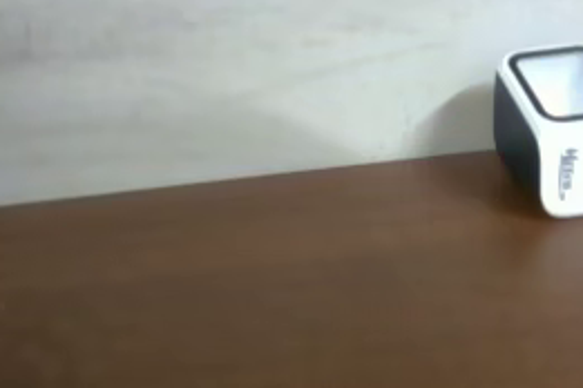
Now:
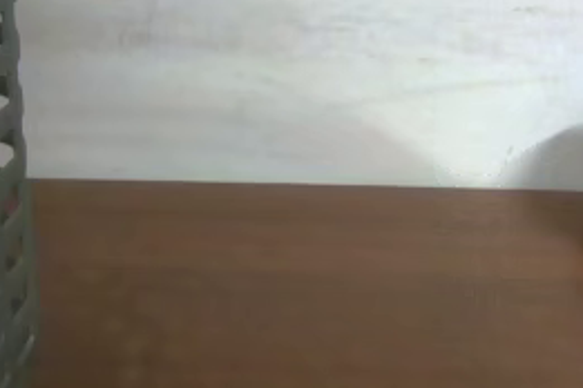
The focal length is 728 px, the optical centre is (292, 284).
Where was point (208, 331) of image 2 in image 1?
[125, 343]
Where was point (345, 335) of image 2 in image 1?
[262, 327]
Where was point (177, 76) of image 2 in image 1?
[64, 90]
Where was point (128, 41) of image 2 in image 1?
[7, 60]
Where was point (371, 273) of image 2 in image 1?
[284, 261]
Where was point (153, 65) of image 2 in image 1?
[37, 82]
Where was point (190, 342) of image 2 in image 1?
[107, 357]
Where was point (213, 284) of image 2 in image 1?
[126, 295]
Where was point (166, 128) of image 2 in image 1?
[61, 143]
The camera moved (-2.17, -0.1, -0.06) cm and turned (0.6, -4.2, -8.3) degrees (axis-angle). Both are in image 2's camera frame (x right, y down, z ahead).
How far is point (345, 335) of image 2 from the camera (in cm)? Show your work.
In image 1: (262, 327)
Lens distortion: small
Corrected for the turn = (262, 327) rotated by (-0.6, 4.2, 8.3) degrees = (309, 334)
Parallax in x = 309 - 345 = -36 px
Pixels from centre = 309 - 292 = 17 px
Depth = (focal length * move right - pixels from centre * move ahead) / parallax = (728 * (-2.17) - 17 * (-0.06)) / (-36) = (-1579.76 - (-1.02)) / (-36) = -1578.74 / (-36) = 43.9 cm
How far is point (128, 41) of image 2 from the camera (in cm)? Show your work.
In image 1: (7, 60)
Lens distortion: small
Corrected for the turn = (7, 60) rotated by (-0.6, 4.2, 8.3) degrees = (101, 40)
Parallax in x = 101 - 128 = -27 px
Pixels from centre = 101 - 292 = -191 px
Depth = (focal length * move right - pixels from centre * move ahead) / parallax = (728 * (-2.17) - (-191) * (-0.06)) / (-27) = (-1579.76 - 11.46) / (-27) = -1591.22 / (-27) = 58.9 cm
